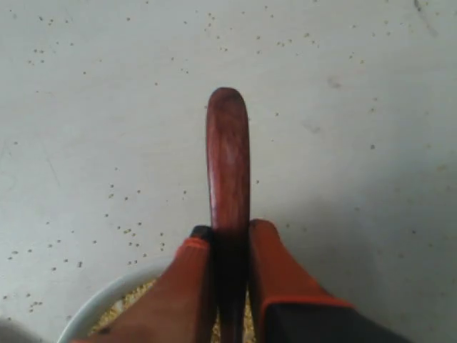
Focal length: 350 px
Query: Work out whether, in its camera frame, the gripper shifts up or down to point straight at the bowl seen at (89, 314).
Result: down
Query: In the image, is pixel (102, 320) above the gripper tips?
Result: no
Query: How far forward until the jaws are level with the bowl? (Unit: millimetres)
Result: 15
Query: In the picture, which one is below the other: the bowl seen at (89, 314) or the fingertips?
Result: the bowl seen at (89, 314)
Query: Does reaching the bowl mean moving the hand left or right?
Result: left
